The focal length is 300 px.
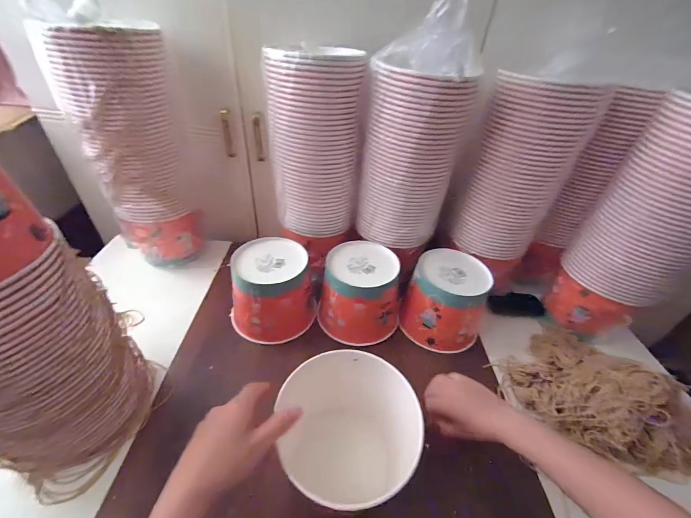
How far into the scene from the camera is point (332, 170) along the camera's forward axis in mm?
553

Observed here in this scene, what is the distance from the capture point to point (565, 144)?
0.476 m

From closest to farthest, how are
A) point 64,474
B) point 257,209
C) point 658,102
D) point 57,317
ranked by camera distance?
point 57,317
point 64,474
point 658,102
point 257,209

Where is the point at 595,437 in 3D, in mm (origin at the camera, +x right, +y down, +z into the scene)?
(366, 262, 446)

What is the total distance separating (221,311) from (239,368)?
0.426 feet

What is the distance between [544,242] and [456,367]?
326 millimetres

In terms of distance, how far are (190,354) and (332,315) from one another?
0.829ft

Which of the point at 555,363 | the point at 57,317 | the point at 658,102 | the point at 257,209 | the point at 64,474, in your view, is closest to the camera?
the point at 57,317

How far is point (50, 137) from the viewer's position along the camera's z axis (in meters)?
0.755

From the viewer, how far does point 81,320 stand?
0.349 meters

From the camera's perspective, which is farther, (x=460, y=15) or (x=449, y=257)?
(x=449, y=257)

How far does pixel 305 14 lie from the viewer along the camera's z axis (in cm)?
89.1

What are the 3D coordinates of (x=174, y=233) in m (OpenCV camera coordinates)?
(-0.363, -0.054, 0.646)

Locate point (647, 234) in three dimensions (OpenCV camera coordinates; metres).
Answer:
(0.499, -0.040, 0.503)

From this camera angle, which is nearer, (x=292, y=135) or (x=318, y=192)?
(x=292, y=135)

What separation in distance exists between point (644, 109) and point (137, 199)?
0.868 m

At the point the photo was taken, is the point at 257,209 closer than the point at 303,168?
No

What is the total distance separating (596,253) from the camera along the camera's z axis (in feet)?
1.877

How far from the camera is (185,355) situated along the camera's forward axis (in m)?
0.520

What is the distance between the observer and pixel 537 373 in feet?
1.672

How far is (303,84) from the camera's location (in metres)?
0.453

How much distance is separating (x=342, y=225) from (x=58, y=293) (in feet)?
1.417

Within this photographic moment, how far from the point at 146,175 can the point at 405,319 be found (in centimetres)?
55.7
